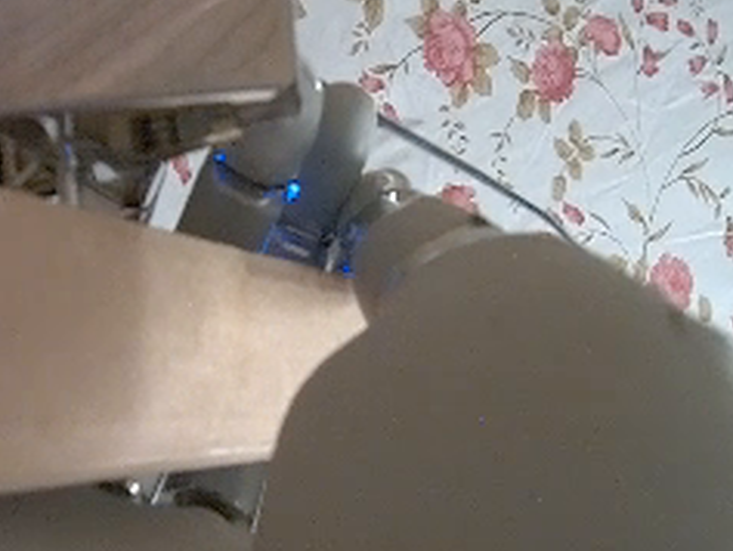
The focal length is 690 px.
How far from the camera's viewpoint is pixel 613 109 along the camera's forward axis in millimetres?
705

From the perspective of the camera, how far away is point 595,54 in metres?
0.695

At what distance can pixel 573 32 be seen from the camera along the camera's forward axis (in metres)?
0.684

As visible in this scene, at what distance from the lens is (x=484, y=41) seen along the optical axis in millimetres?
633

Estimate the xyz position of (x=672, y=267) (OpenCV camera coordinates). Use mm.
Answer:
(285, -1, 740)

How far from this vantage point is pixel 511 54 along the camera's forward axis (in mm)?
648

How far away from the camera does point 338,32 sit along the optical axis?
0.562 meters

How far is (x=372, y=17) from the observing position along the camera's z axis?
1.896ft

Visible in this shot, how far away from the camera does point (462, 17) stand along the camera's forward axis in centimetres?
62.2

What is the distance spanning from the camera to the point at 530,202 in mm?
653

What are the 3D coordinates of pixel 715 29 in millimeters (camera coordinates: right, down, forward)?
(328, -215, 780)
